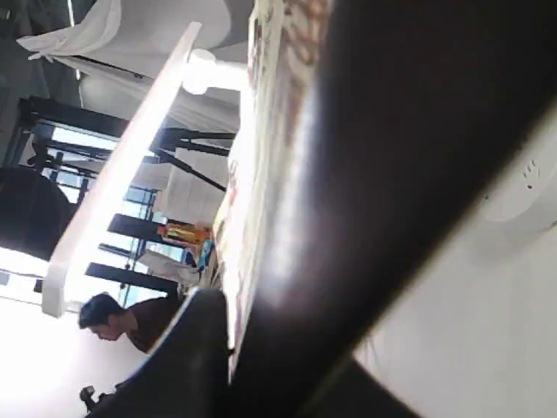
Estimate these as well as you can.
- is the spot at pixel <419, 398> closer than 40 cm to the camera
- No.
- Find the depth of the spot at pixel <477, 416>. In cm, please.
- 59.1 cm.
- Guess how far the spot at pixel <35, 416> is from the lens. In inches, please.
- 135.3 in.
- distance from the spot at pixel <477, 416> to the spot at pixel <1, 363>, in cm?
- 339.2 cm.
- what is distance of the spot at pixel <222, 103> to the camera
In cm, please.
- 244.2 cm.
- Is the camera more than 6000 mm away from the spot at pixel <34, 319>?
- No.
